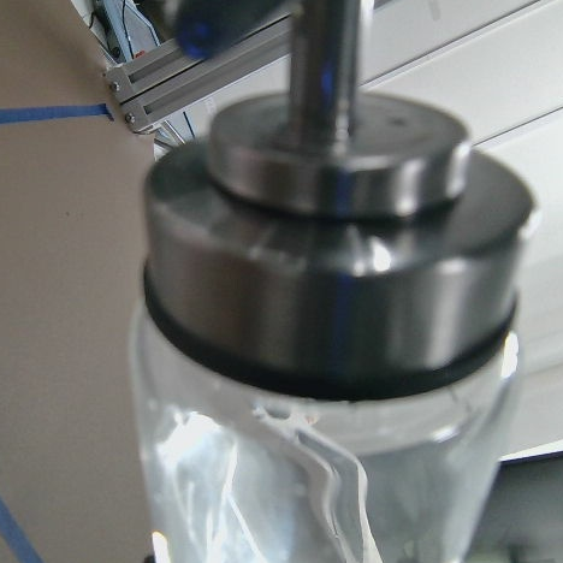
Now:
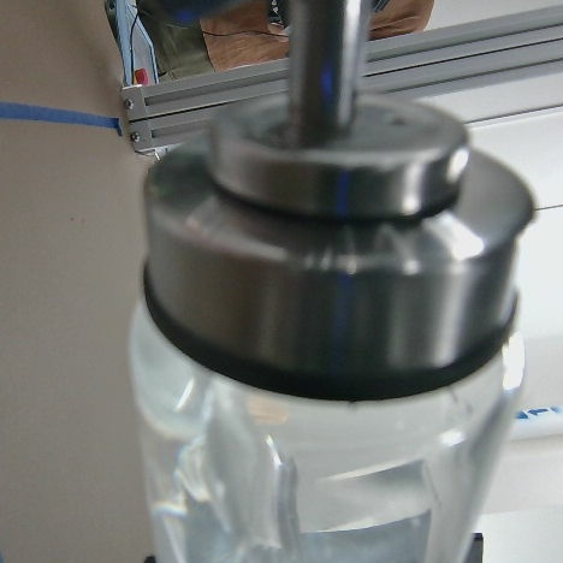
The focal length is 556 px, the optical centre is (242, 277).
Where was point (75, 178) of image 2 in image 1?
[63, 173]
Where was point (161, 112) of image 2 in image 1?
[148, 85]
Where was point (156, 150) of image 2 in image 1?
[155, 126]
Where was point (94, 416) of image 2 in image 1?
[133, 403]
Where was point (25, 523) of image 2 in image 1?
[64, 520]
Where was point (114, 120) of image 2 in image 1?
[101, 106]
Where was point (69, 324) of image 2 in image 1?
[82, 317]
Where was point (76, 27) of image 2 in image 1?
[35, 22]
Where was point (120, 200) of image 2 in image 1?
[126, 184]
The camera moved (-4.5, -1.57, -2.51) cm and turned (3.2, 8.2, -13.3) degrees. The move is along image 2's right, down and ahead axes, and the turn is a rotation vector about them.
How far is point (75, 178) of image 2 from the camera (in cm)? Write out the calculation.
Same point in image 1: (63, 173)
Lens distortion: small
Without the rotation = (63, 173) rotated by (-3.2, -8.2, 13.3) degrees = (1, 150)
Parallax in x = 1 - 75 = -74 px
Pixels from centre = 1 - 242 = -241 px
Depth = (focal length * move right - pixels from centre * move ahead) / parallax = (556 * (-4.5) - (-241) * (-2.51)) / (-74) = (-2502 - 604.91) / (-74) = -3106.91 / (-74) = 42.0 cm
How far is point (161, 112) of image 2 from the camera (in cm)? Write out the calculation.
Same point in image 1: (148, 85)
Lens distortion: small
Without the rotation = (148, 85) rotated by (-3.2, -8.2, 13.3) degrees = (111, 88)
Parallax in x = 111 - 161 = -50 px
Pixels from centre = 111 - 242 = -131 px
Depth = (focal length * move right - pixels from centre * move ahead) / parallax = (556 * (-4.5) - (-131) * (-2.51)) / (-50) = (-2502 - 328.81) / (-50) = -2830.81 / (-50) = 56.6 cm
